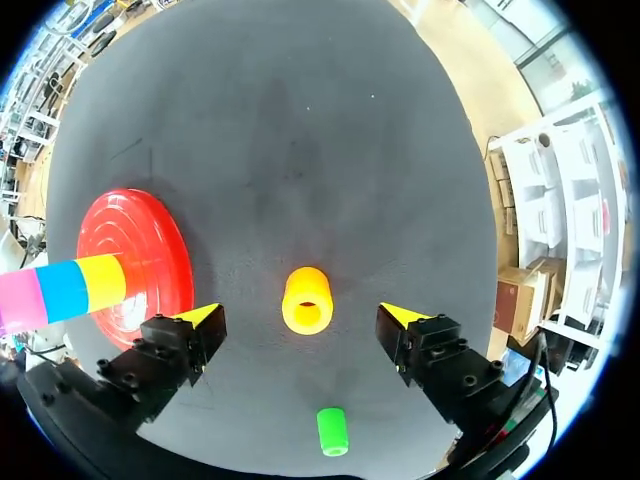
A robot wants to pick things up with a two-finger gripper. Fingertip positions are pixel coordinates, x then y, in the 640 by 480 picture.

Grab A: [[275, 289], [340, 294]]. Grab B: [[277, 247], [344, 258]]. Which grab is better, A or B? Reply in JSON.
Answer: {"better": "A", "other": "misses"}

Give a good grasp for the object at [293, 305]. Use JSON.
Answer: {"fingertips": [[270, 292], [345, 293]]}

